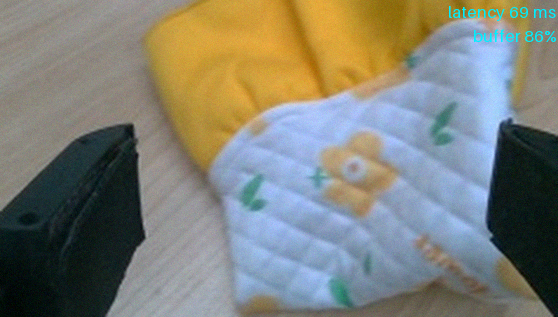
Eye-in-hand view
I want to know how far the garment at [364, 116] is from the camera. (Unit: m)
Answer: 0.193 m
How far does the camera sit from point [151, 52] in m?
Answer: 0.226 m
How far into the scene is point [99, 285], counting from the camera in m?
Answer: 0.082 m
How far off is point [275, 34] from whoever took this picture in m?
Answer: 0.224 m
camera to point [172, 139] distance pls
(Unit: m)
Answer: 0.230 m
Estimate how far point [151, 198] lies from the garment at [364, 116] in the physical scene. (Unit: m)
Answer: 0.096 m
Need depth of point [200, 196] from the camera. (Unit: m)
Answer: 0.219 m
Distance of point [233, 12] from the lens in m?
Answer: 0.226 m
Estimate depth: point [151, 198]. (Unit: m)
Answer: 0.217 m
